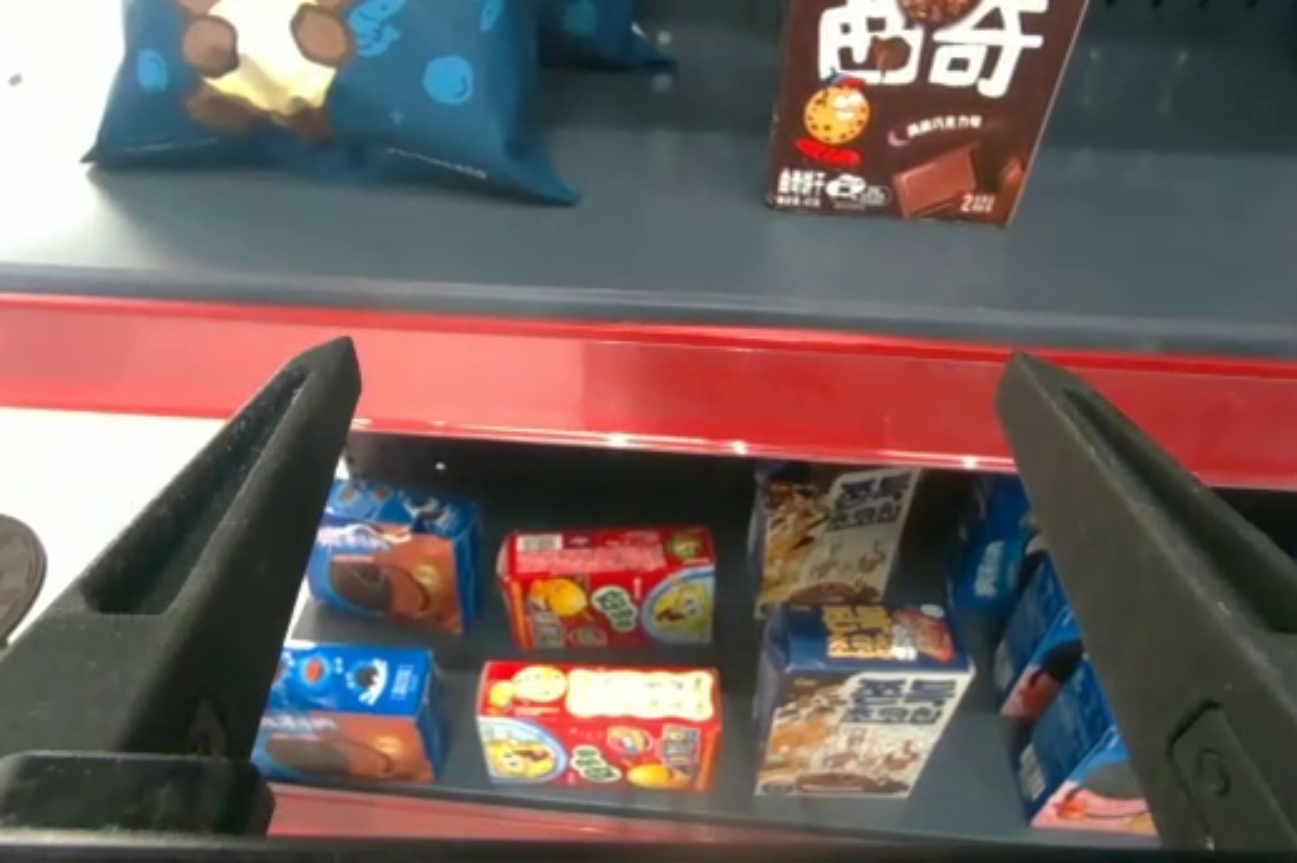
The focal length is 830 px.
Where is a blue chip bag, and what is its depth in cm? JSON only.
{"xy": [329, 68], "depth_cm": 27.1}
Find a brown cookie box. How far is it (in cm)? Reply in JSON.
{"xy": [926, 38], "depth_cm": 25.8}
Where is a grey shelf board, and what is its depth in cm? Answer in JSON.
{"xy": [1205, 237], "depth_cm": 29.9}
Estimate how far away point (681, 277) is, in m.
0.273
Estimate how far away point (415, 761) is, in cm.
50.7
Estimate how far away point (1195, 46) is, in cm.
44.1
